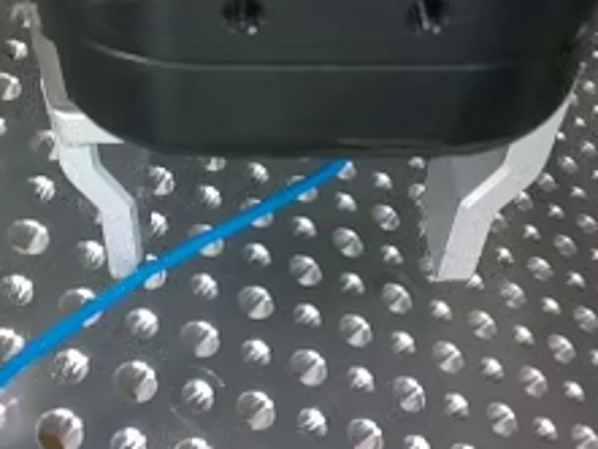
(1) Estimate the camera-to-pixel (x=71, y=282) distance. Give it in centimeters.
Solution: ~17.7 centimeters
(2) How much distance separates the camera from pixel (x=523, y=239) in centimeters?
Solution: ~27.2 centimeters
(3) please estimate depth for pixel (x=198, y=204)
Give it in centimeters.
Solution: ~21.0 centimeters
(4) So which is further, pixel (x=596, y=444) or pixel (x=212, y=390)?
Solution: pixel (x=596, y=444)
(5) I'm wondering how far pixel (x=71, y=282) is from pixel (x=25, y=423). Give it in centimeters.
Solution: ~3.4 centimeters
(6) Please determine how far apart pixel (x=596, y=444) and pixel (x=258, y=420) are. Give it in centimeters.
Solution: ~10.5 centimeters
